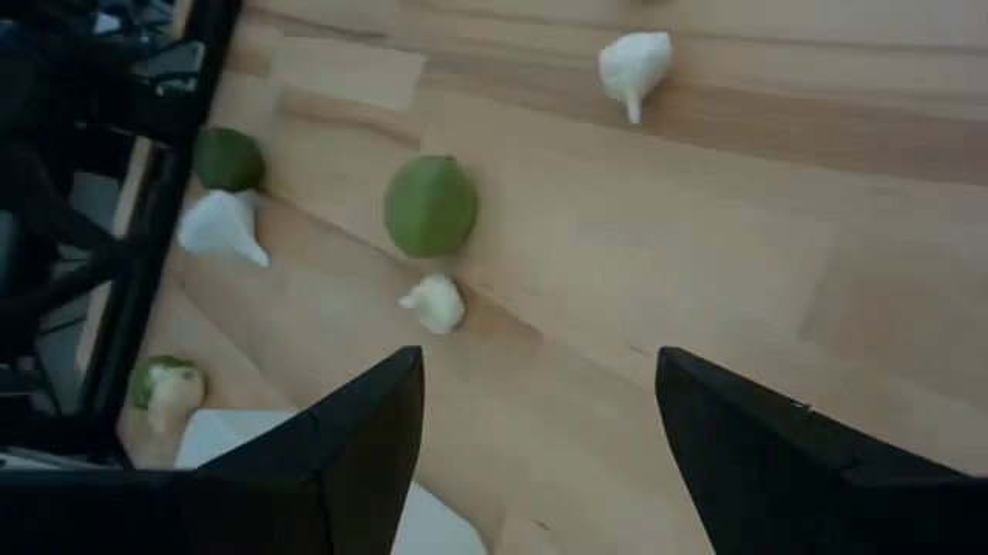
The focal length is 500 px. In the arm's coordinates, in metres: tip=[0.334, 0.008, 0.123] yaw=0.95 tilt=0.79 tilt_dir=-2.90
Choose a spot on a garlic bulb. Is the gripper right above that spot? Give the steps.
Garlic bulb: pixel (636, 59)
Spot straight below the gripper: (713, 355)
Gap right in the image ≈ -0.019 m
Gap up in the image ≈ 0.130 m
Image right, in the arm's axes = (cos(yaw), sin(yaw)) = (cos(0.95), sin(0.95)) = (0.582, 0.813)
Image up, in the arm's axes = (-sin(yaw), cos(yaw)) = (-0.813, 0.582)
Move = gap right × image right + gap up × image up = -0.019 × (0.582, 0.813) + 0.130 × (-0.813, 0.582) = (-0.117, 0.060) m
Target = tip + move = (0.334, 0.008) + (-0.117, 0.060) = (0.217, 0.068) m
Length of the move = √((-0.117)² + 0.060²) = 0.131 m
Lined up (within 0.02 m)? 0.131 ≥ 0.02, so no
